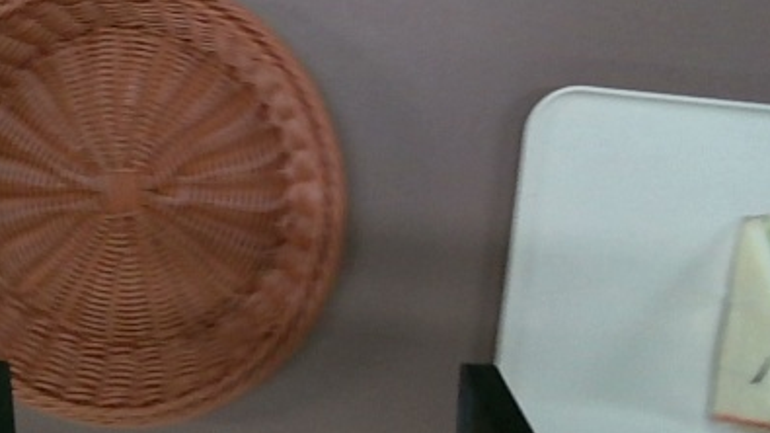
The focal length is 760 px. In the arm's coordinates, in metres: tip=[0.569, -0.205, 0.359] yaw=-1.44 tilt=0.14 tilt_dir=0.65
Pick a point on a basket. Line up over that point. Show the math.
Basket: at (119, 190)
Where the gripper would land: (311, 193)
Gap right in the picture ~ -0.130 m
Gap up in the picture ~ -0.001 m
Picture right, in the arm's axes = (cos(yaw), sin(yaw)) = (cos(-1.44), sin(-1.44)) = (0.130, -0.991)
Picture up, in the arm's axes = (-sin(yaw), cos(yaw)) = (0.991, 0.130)
Move = gap right * picture right + gap up * picture up = -0.130 * (0.130, -0.991) + (-0.001) * (0.991, 0.130) = (-0.018, 0.129) m
Goal = tip + move = (0.569, -0.205) + (-0.018, 0.129) = (0.551, -0.076) m
Length of the move = sqrt((-0.018)**2 + 0.129**2) = 0.130 m
Lined up before moving (within 0.02 m)? 0.130 >= 0.02, so no
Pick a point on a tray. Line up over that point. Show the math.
Tray: at (605, 299)
Where the gripper would land: (311, 193)
Gap right in the picture ~ 0.196 m
Gap up in the picture ~ -0.078 m
Picture right, in the arm's axes = (cos(yaw), sin(yaw)) = (cos(-1.44), sin(-1.44)) = (0.130, -0.991)
Picture up, in the arm's axes = (-sin(yaw), cos(yaw)) = (0.991, 0.130)
Move = gap right * picture right + gap up * picture up = 0.196 * (0.130, -0.991) + (-0.078) * (0.991, 0.130) = (-0.052, -0.204) m
Goal = tip + move = (0.569, -0.205) + (-0.052, -0.204) = (0.517, -0.409) m
Length of the move = sqrt((-0.052)**2 + (-0.204)**2) = 0.211 m
Lined up before moving (within 0.02 m)? 0.211 >= 0.02, so no
